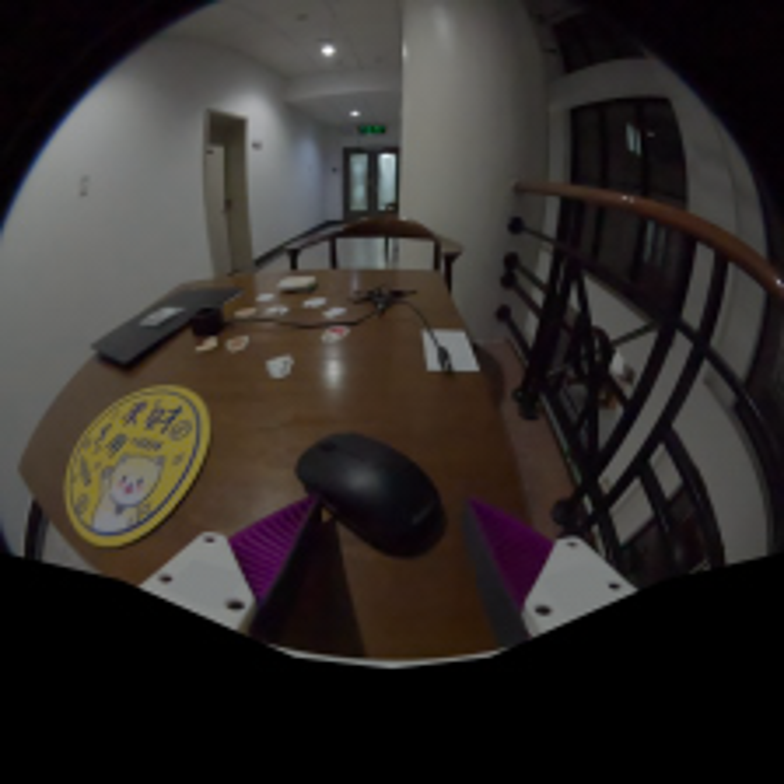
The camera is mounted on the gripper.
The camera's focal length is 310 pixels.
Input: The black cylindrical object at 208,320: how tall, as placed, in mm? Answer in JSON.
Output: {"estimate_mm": 32}
